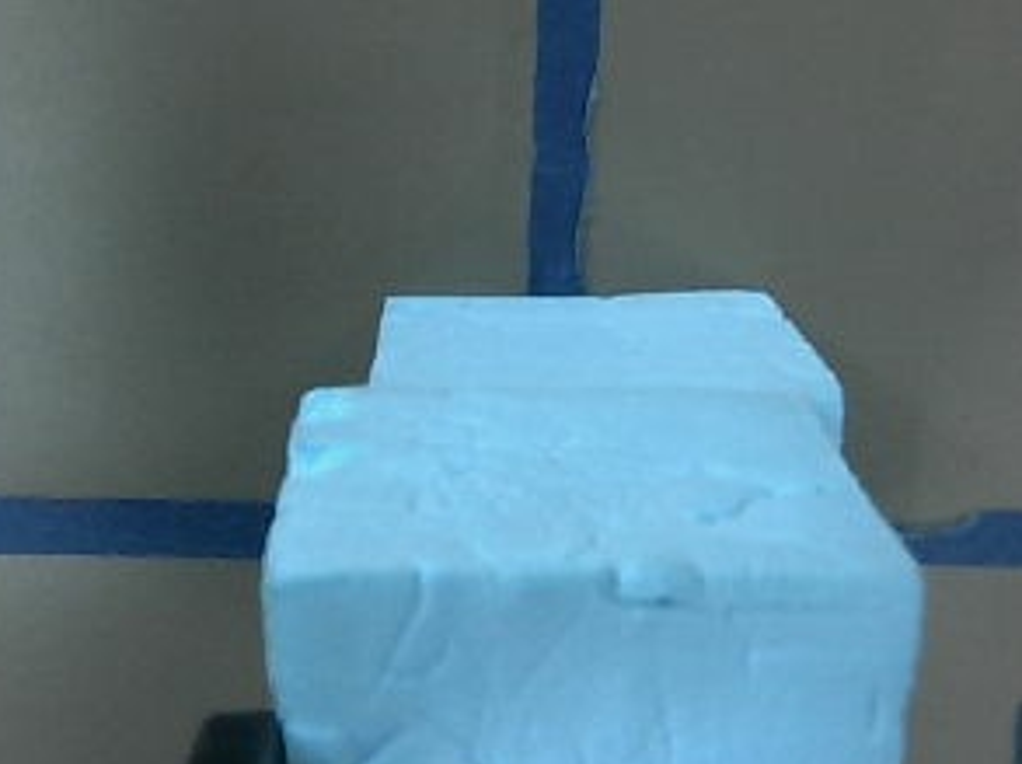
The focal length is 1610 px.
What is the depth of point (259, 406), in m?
0.280
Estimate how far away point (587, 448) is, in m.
0.188
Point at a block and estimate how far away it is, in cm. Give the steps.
Pixel: (598, 629)
Edges: (280, 708), (901, 708)
Apparent size = 901 - 280 = 621 px
Real size ≈ 6.4 cm
Depth = focal length · real size / apparent size = 1610 · 6.4 / 621 = 16.6 cm
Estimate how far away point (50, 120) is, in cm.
27.2
